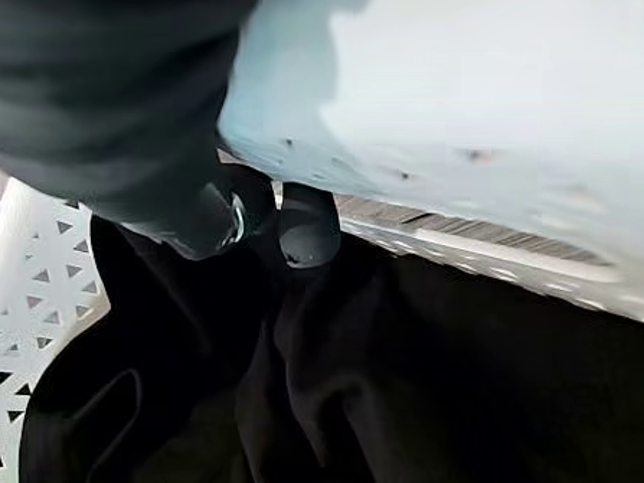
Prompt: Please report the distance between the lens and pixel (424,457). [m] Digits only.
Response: 0.091

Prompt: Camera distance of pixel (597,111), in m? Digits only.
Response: 0.037

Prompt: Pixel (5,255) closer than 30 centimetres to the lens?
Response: yes

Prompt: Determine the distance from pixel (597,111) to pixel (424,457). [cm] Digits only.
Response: 7.6

